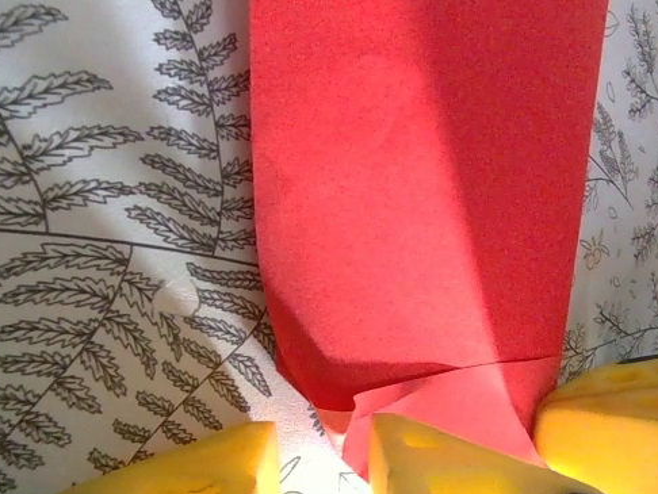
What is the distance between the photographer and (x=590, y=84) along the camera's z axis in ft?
0.46

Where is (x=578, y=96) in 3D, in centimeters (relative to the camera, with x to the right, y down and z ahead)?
(6.5, -3.9, 13.8)

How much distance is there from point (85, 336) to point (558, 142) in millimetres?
118

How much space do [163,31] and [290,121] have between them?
0.02m

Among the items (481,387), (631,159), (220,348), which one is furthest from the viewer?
(631,159)

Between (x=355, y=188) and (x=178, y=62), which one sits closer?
(x=178, y=62)

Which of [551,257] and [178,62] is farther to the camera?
[551,257]

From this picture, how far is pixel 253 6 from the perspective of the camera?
0.274 feet

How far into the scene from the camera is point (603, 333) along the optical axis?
0.566 feet

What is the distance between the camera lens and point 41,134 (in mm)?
68

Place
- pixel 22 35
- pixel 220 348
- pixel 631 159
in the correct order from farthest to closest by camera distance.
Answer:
1. pixel 631 159
2. pixel 220 348
3. pixel 22 35

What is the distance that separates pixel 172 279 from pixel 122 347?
0.01 metres

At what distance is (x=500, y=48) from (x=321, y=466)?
9.7 centimetres

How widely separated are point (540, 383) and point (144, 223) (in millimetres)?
120

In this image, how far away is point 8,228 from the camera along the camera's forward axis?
6.6cm

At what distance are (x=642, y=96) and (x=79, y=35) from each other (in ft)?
0.57

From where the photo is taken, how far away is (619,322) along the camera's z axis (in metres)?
0.18

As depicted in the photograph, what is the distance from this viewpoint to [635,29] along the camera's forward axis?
167 mm

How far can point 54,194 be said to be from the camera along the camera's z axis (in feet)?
0.23

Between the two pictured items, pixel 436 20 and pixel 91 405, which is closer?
pixel 91 405

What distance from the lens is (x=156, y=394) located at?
0.08 meters

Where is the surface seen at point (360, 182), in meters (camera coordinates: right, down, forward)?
(0.006, -0.012, 0.099)

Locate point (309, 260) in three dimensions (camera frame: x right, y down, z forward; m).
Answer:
(-0.004, 0.002, 0.094)
